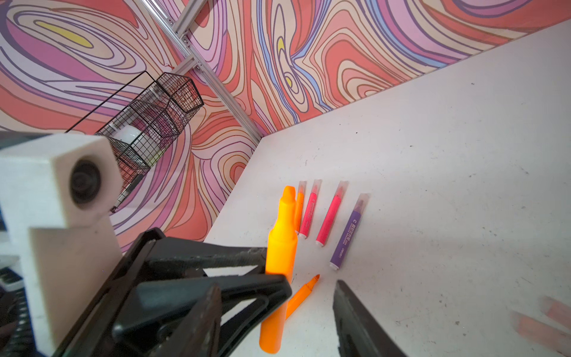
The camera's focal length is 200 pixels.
Say whether the arm needs to shift left or right to align with the translucent pen cap seen at (363, 197).
Answer: Right.
Find the left/right offset of the hot pink pen seen at (330, 217) relative to the tips of the gripper. In inches, please.
Answer: Right by 4 inches.
Compute the lateral displacement of the purple pen seen at (342, 248) from the center of the fingertips. In inches, please.
Answer: Right by 4 inches.
Looking at this photo, what's the depth of the translucent pen cap seen at (363, 197), in inches?
Answer: About 14 inches.
how far to the orange pen seen at (282, 238) from the fingertips
In inches, please.
Answer: About 1 inch.
how much further forward from the gripper tips to the hot pink pen seen at (330, 217)
In inches, please.
Answer: About 10 inches.
